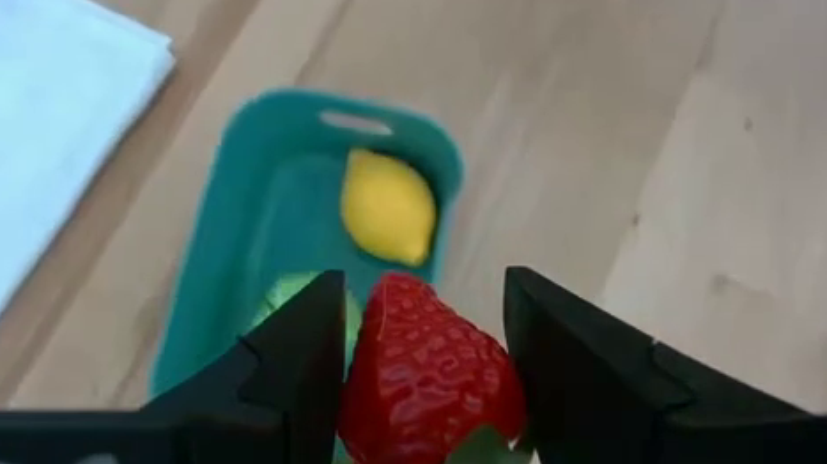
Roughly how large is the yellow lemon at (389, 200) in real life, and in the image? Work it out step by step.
Real size: about 4.4 cm
Opposite edges: (378, 255), (398, 160)
Apparent size = sqrt((398 - 378)^2 + (255 - 160)^2) = 97 px
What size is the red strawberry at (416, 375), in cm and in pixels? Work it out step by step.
Real size: about 3.1 cm
Opposite edges: (380, 281), (447, 455)
Apparent size = sqrt((447 - 380)^2 + (455 - 281)^2) = 186 px
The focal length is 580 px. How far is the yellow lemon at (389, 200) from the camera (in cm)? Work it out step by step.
Depth = focal length * real size / apparent size = 580 * 4.4 / 97 = 26.3 cm
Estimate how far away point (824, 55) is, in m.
0.31
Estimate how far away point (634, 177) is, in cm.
29.8
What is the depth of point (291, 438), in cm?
6.1
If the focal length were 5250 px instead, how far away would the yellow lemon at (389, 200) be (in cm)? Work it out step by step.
Depth = focal length * real size / apparent size = 5250 * 4.4 / 97 = 238.1 cm
